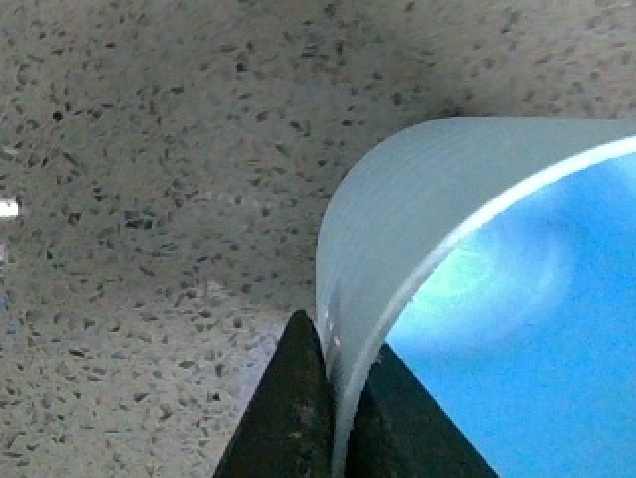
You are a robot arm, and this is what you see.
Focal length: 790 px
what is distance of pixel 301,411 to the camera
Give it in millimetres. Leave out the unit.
80
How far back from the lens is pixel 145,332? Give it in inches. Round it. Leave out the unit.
7
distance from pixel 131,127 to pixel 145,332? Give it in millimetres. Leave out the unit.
44
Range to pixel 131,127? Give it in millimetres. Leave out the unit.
159
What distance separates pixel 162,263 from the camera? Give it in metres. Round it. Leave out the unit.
0.17
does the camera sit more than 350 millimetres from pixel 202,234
no
